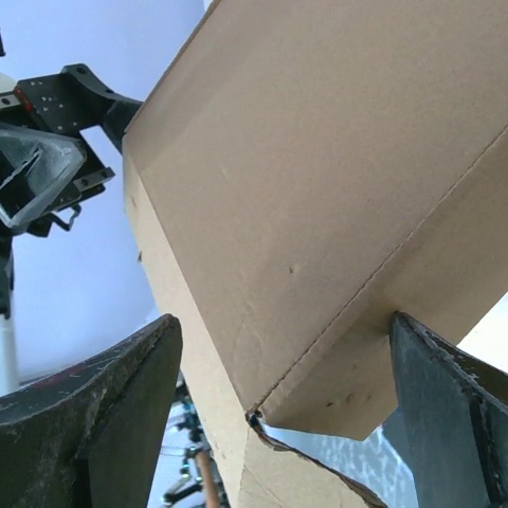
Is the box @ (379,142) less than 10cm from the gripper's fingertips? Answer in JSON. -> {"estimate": true}
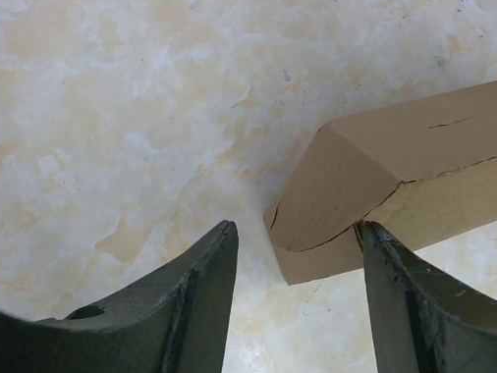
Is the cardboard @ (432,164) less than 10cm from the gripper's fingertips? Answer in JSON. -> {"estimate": true}
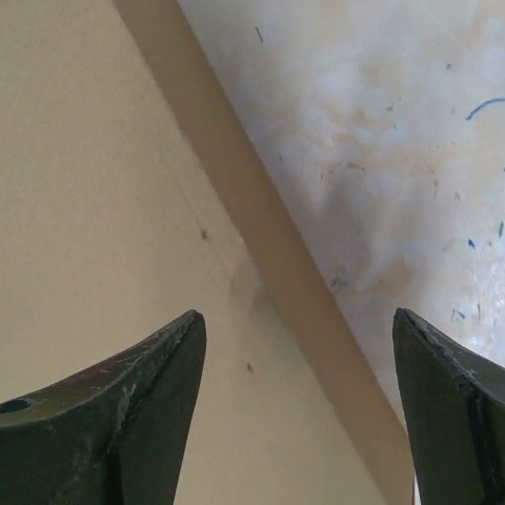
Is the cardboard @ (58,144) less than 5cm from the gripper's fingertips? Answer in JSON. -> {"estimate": false}
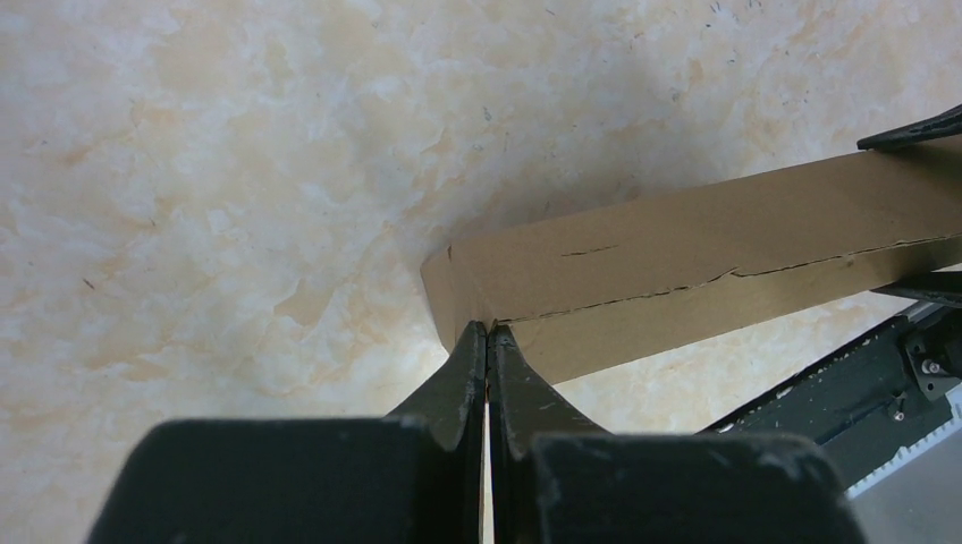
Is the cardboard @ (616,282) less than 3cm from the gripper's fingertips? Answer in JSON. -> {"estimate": false}
